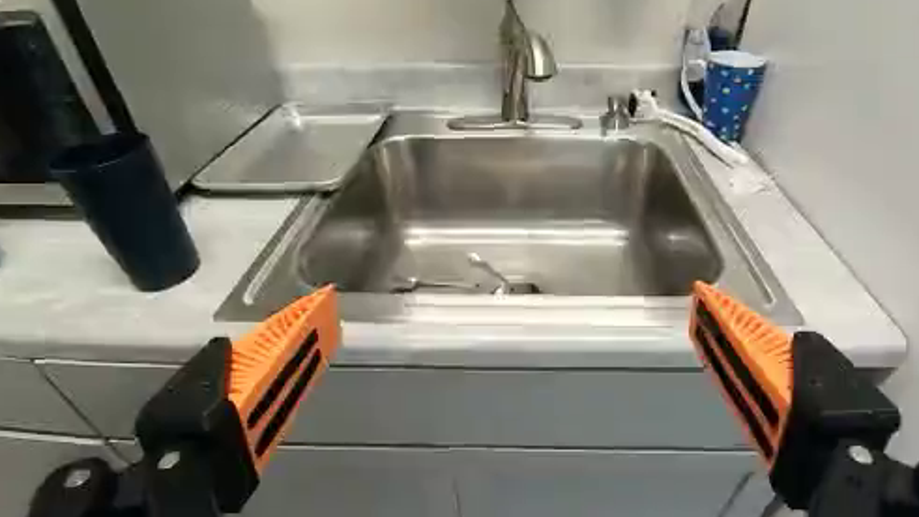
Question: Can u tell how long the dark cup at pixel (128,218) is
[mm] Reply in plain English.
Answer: Measured end to end, the dark cup at pixel (128,218) is approximately 177 mm.

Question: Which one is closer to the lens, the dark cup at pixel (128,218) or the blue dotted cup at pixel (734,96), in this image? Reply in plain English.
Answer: In this photo, of the dark cup at pixel (128,218) and the blue dotted cup at pixel (734,96), the one closer to the camera is the dark cup.

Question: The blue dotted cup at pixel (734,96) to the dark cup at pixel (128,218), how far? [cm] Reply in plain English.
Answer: The actual distance between the blue dotted cup at pixel (734,96) and the dark cup at pixel (128,218) is close to 84.1 cm.

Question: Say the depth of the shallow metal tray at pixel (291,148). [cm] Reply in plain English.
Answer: Seen from the camera, the shallow metal tray at pixel (291,148) lies at a depth of 79.6 cm.

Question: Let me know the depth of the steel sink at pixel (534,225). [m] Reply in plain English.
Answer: The depth of the steel sink at pixel (534,225) is 0.902 m.

